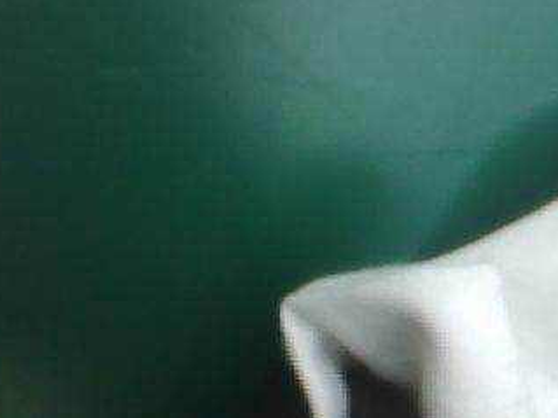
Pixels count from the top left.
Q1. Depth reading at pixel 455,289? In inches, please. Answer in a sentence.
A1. Pixel 455,289 has a depth from the camera of 4.2 inches.

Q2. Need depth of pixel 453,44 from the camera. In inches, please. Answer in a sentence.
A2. The estimated depth of pixel 453,44 from the camera is 4.1 inches.

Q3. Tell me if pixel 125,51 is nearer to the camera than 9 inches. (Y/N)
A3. Y.

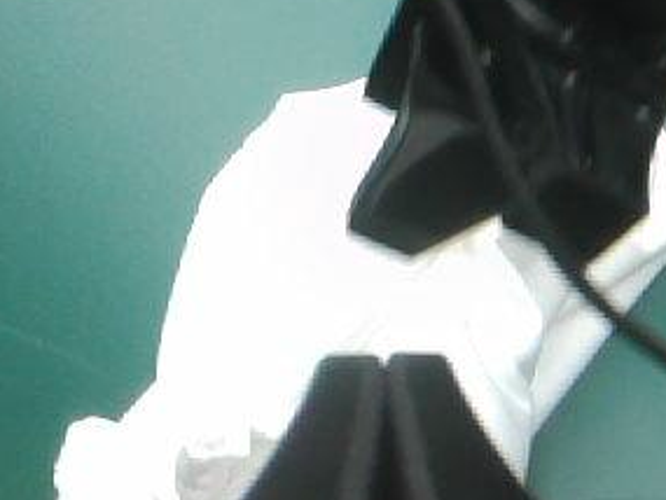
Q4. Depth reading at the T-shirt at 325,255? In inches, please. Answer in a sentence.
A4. The T-shirt at 325,255 has a depth from the camera of 18.0 inches.

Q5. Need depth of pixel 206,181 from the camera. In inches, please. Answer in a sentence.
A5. The estimated depth of pixel 206,181 from the camera is 19.0 inches.

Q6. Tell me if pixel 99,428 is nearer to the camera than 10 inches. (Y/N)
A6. N.

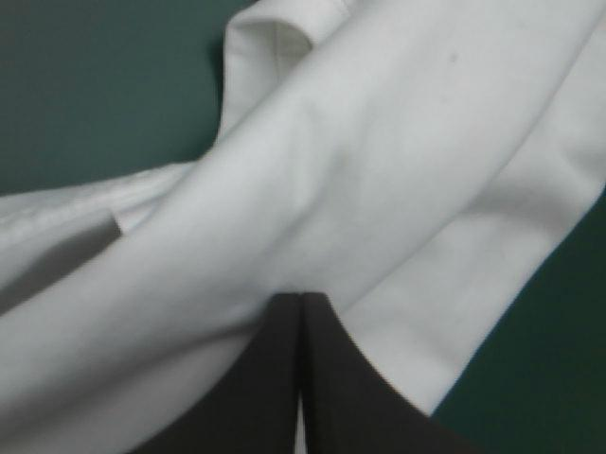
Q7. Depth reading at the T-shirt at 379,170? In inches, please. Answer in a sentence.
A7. The T-shirt at 379,170 has a depth from the camera of 4.9 inches.

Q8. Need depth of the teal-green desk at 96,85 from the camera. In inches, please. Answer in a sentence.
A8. The estimated depth of the teal-green desk at 96,85 from the camera is 4.5 inches.

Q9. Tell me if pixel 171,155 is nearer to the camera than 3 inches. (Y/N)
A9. N.

